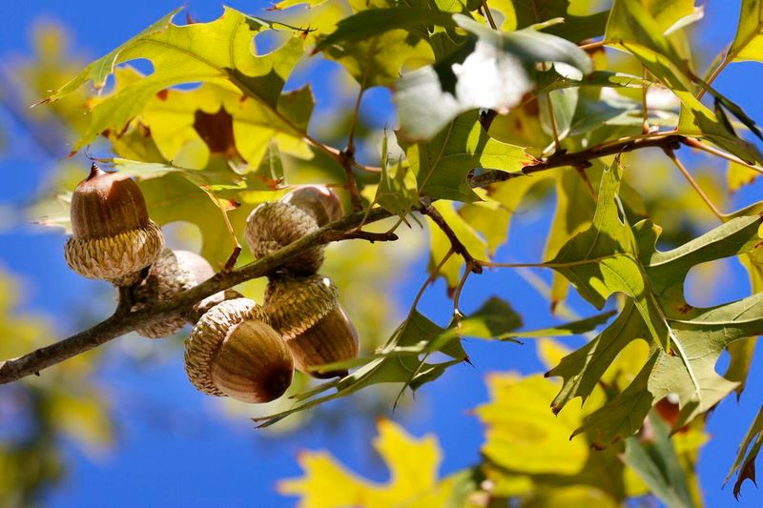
The camera depth at the acorn cluster at (222,318) is 250 millimetres.
The camera depth at the point at (230,100) is 303 millimetres.
The camera depth at the acorn at (111,229) is 248 millimetres.
The camera depth at the leaf at (189,67) is 262 millimetres.
The camera depth at the point at (127,190) is 252 millimetres.
Looking through the camera, the point at (211,376) is about 254 millimetres away.
